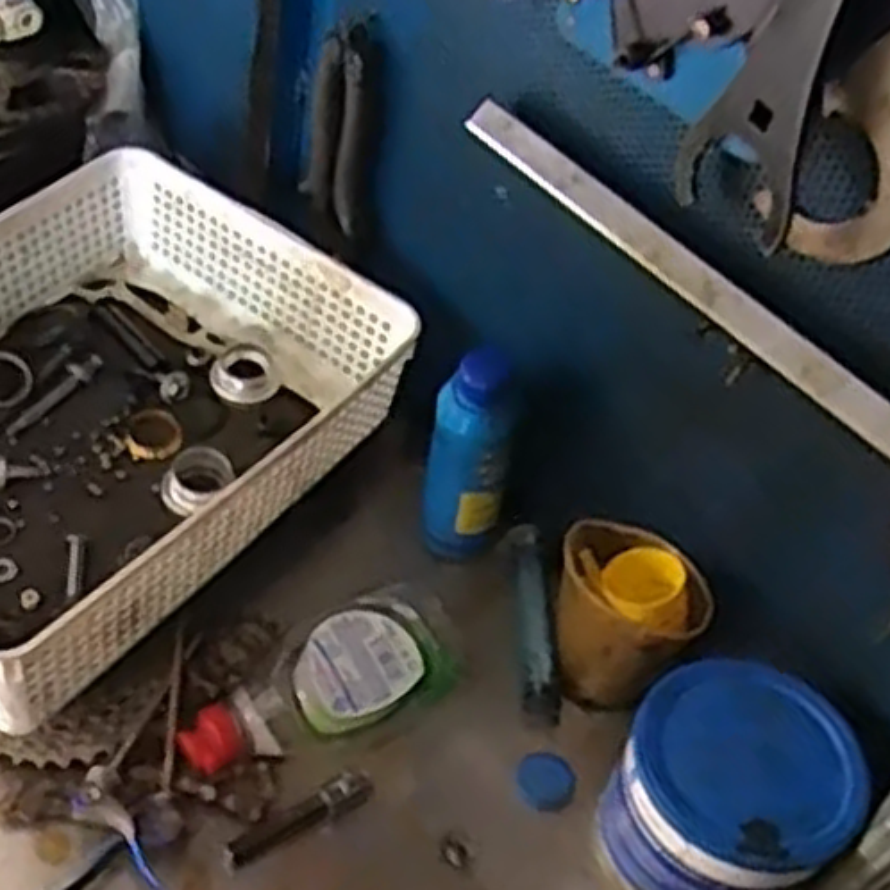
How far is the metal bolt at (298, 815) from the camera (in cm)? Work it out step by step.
Opposite edges: (226, 864), (369, 778)
Real span ≈ 8.7 cm
Apparent span = √((369 - 226)² + (864 - 778)²) = 167 px
Focal length ≈ 1230 px
Distance from the camera = focal length × real span / apparent span = 1230 × 8.7 / 167 = 64.1 cm
